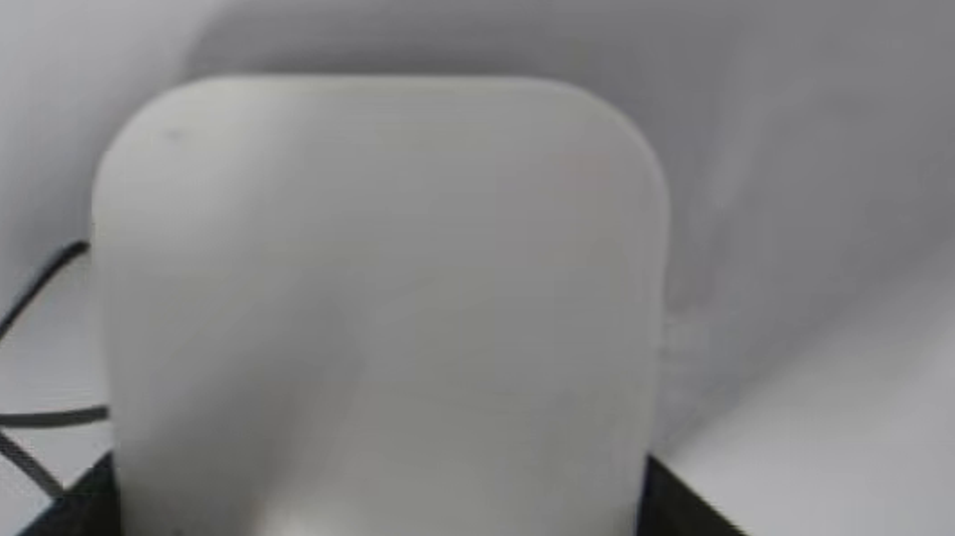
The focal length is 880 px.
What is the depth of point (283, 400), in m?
0.100
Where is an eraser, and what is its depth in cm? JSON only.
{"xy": [380, 391], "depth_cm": 10.0}
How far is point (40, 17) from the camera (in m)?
0.122
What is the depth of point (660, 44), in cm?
12.1
